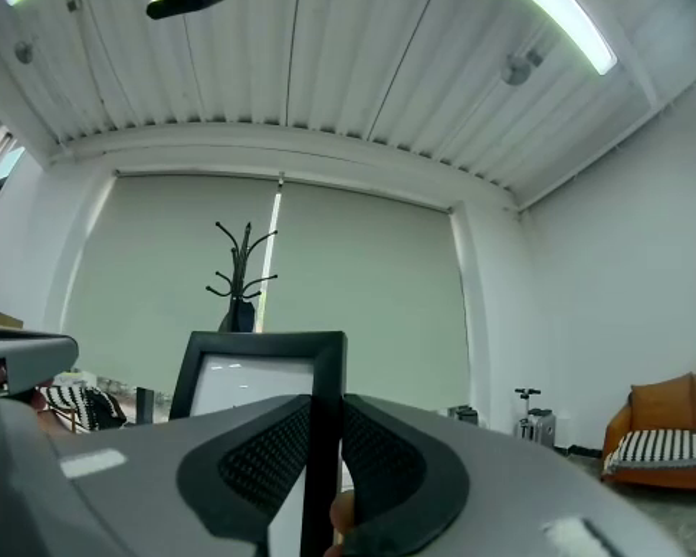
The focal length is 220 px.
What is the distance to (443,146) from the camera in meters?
1.795

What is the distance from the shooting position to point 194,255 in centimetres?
139.5

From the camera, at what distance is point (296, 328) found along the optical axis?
4.707ft

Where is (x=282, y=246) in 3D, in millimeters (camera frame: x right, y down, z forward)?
(-497, -246, 1597)

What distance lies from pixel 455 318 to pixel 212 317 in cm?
194.4

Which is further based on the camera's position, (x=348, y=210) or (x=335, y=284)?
(x=348, y=210)

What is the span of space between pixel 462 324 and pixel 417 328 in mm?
482

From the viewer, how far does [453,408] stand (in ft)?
5.093

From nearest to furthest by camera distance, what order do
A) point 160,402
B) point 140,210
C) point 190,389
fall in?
point 190,389, point 160,402, point 140,210

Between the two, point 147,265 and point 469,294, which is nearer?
point 147,265

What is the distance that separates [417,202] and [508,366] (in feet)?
5.648

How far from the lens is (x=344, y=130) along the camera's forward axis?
66.73 inches

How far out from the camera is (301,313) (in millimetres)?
1476

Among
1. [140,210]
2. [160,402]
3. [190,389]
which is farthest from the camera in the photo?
[140,210]

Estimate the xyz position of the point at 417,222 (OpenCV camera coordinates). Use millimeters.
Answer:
(673, -539, 2025)

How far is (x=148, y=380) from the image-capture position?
3.411 feet

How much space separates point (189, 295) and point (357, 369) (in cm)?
131.3

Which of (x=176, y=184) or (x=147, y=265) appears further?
(x=176, y=184)

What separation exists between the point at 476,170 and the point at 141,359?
11.214 feet

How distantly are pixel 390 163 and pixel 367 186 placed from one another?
291mm

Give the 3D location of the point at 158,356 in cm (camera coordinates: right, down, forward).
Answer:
(-128.9, 52.9, 111.4)

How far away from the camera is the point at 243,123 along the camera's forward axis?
1.537 m

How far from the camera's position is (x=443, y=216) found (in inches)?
84.97
